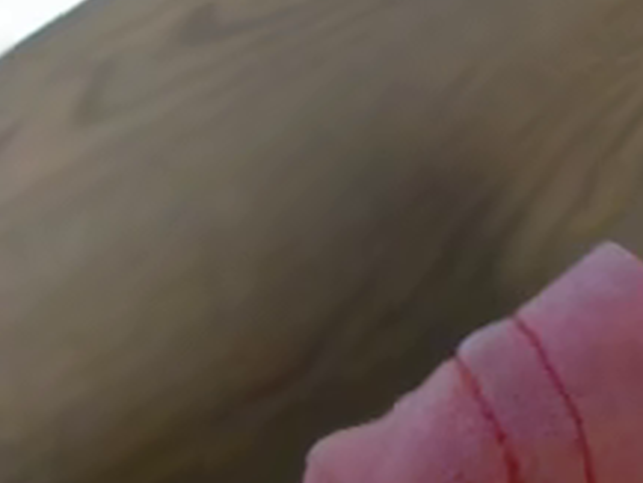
### The shirt seen at (588, 434) from pixel (564, 78), distance in inches?
19.4 inches.

### Tell me the distance from the viewpoint to pixel (481, 401). I need it in inches.
3.9 inches.

### Kindly provide the distance between pixel (368, 75) and pixel (481, 401). I need it in inches.
20.5 inches.

### How far is the shirt seen at (588, 434) from me, looking through this camera in inches?
3.8 inches.

### How far is pixel (250, 232) from me, looking through this camera in inches?
23.4 inches.

### Which is nearer in depth, pixel (617, 333) or pixel (564, 78)?
Pixel (617, 333).

### Say the depth of pixel (57, 197). I need it in inches.
25.5 inches.

### In three-dimensional space, how far apart are pixel (525, 176) and pixel (250, 232) in inches?
6.7 inches.

